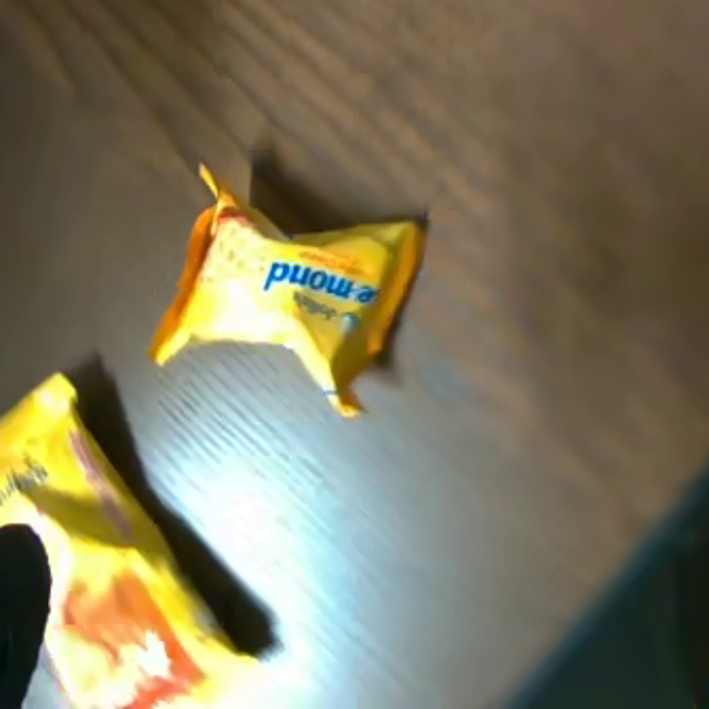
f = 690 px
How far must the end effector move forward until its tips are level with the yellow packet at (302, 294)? About 107 mm, forward only.
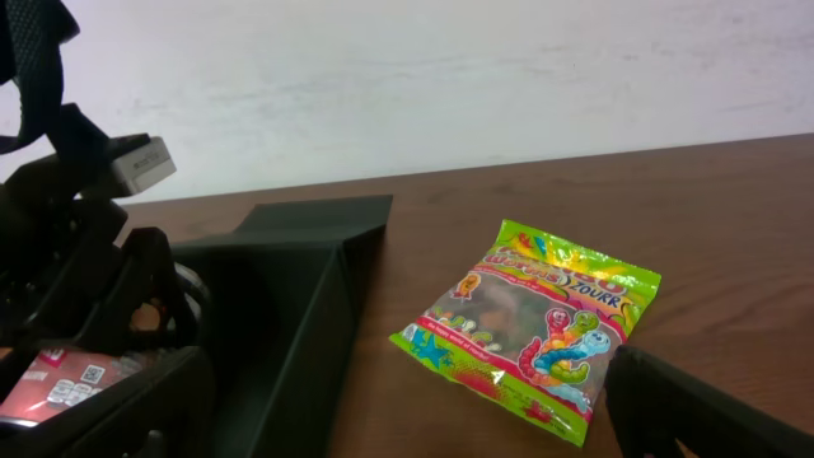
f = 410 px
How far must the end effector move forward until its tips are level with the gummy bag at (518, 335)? About 159 mm, forward only.
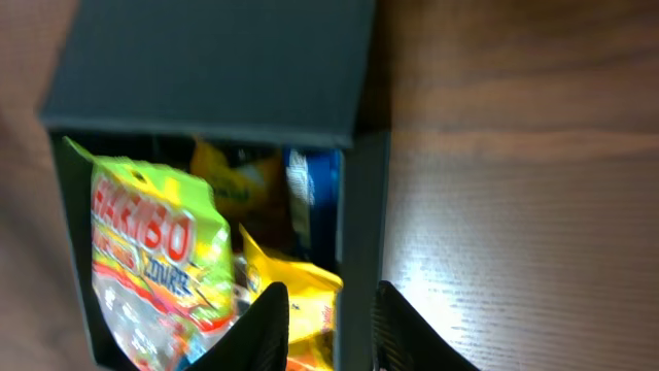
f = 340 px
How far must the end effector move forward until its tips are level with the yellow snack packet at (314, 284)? About 51 mm, forward only.
